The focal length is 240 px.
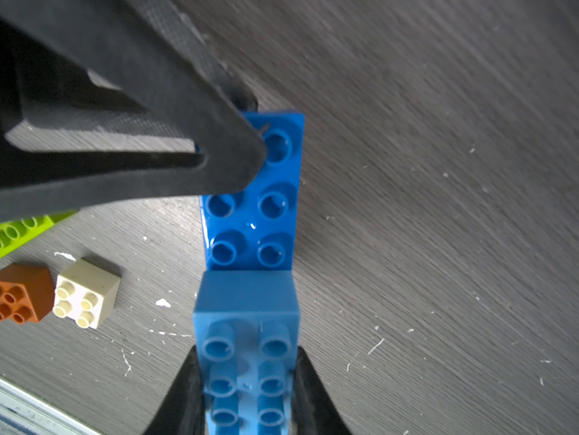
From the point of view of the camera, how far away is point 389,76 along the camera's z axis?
116 millimetres

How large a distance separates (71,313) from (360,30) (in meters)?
0.225

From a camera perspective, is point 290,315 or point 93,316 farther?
point 93,316

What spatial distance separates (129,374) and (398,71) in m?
0.277

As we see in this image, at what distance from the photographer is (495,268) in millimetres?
151

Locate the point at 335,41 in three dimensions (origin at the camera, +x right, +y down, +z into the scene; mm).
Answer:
(19, -72, 111)

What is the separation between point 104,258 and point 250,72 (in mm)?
146

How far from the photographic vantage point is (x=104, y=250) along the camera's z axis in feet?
0.493

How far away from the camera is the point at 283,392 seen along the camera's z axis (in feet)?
0.242

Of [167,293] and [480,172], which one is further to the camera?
[167,293]

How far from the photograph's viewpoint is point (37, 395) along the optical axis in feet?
0.696

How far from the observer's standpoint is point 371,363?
0.592 ft

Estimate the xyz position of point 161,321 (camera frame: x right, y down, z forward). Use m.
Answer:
(-0.096, 0.073, 0.172)

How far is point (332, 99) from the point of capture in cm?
11.9

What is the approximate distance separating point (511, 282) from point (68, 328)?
1.021 ft

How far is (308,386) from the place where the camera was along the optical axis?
0.076m

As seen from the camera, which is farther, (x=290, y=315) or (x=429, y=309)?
(x=429, y=309)
